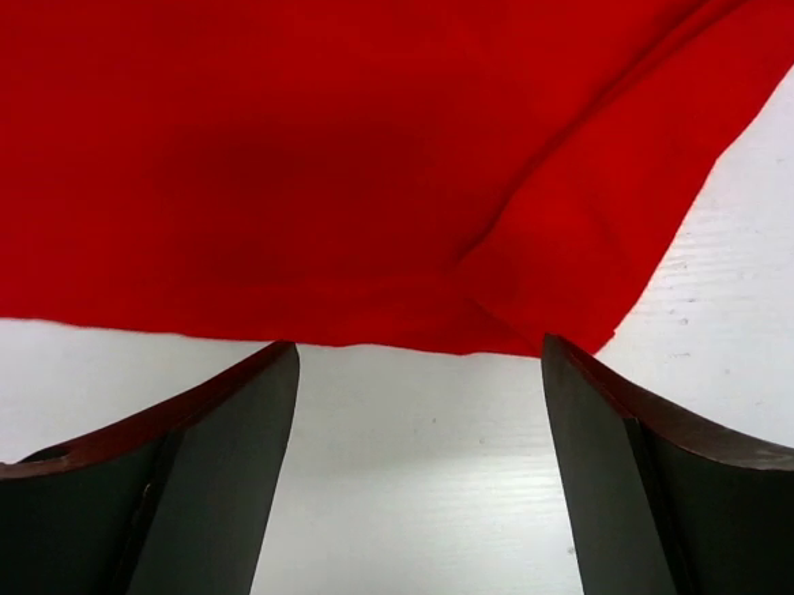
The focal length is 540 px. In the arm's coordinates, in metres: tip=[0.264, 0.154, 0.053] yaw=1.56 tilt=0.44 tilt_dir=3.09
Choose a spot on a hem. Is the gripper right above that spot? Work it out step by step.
Hem: at (409, 336)
Going straight down, the gripper lands at: (420, 300)
Error right in the image: about -0.004 m
Error up in the image: about -0.014 m
Image right, in the arm's axes = (cos(yaw), sin(yaw)) = (cos(1.56), sin(1.56)) = (0.011, 1.000)
Image up, in the arm's axes = (-sin(yaw), cos(yaw)) = (-1.000, 0.011)
Move = error right * image right + error up * image up = -0.004 * (0.011, 1.000) + (-0.014) * (-1.000, 0.011) = (0.014, -0.004) m
New position = tip + move = (0.264, 0.154) + (0.014, -0.004) = (0.278, 0.150) m
Length of the move = sqrt(0.014^2 + (-0.004)^2) = 0.015 m
Lined up (within 0.02 m)? 0.015 < 0.02, so yes
